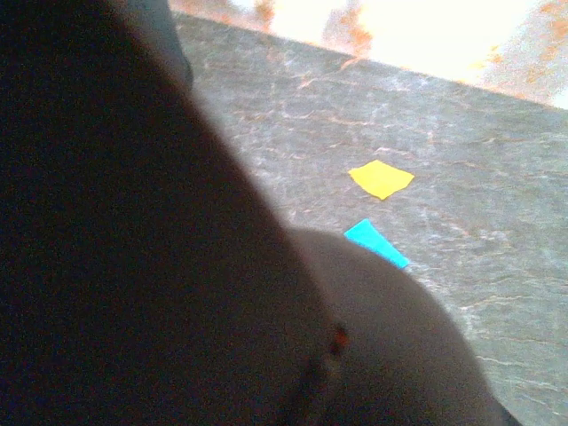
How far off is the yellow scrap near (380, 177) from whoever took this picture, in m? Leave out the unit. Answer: 0.359
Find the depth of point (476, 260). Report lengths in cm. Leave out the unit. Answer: 30.7
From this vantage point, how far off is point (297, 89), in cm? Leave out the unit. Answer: 43.6
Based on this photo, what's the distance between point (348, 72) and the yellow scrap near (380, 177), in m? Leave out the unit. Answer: 0.177
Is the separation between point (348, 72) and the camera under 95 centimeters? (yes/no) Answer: yes
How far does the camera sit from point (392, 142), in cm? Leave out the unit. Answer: 38.6
